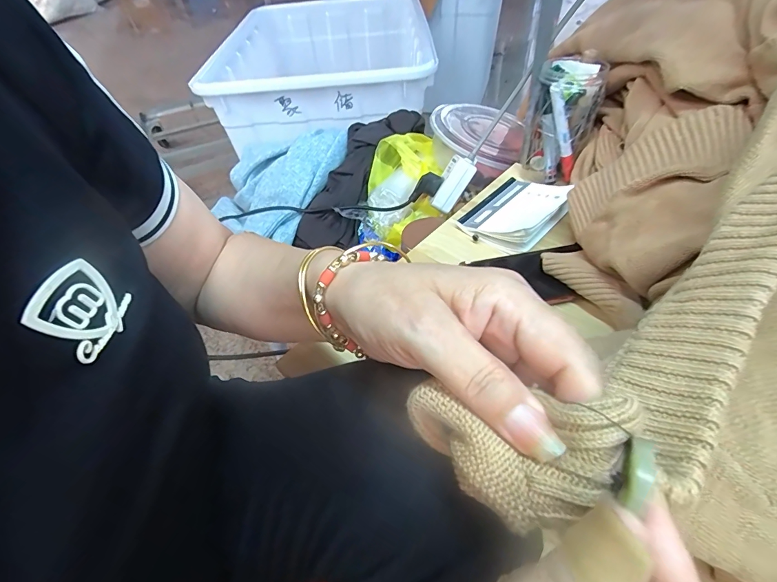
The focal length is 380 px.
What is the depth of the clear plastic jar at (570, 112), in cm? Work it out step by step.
Endpoints: (584, 58), (546, 183)
Actual size ≈ 18.4 cm
Size in pixels = √((584 − 546)² + (183 − 58)²) = 131 px
Depth = focal length × actual size ÷ size in pixels = 380 × 18.4 ÷ 131 = 53.4 cm
